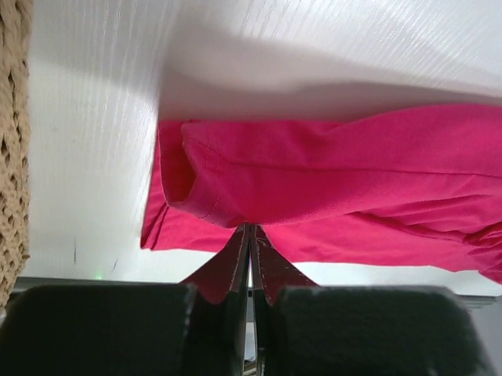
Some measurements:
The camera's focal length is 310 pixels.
Starting from the middle of the photo, should the arm slide right or left to avoid the pink cloth seen at (398, 187)?
=> Left
If an object at the centre and the pink cloth seen at (398, 187) were listed from right to left, would the pink cloth seen at (398, 187) be listed before or after the centre object?
=> Before
Moving the woven wicker basket seen at (11, 184) away from the photo's centre by pushing: which side is the pusher on, left or right?
=> Right
